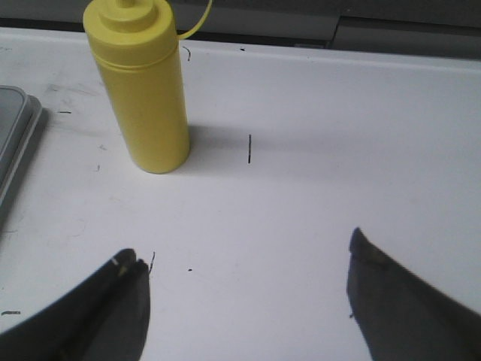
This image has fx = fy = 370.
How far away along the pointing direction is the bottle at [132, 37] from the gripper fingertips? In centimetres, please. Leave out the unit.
15.7

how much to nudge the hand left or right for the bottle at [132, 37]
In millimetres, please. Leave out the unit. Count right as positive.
-72

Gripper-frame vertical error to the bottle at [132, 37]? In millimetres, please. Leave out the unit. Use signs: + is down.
-68

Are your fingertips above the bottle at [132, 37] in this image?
no

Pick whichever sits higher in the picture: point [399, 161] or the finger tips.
point [399, 161]

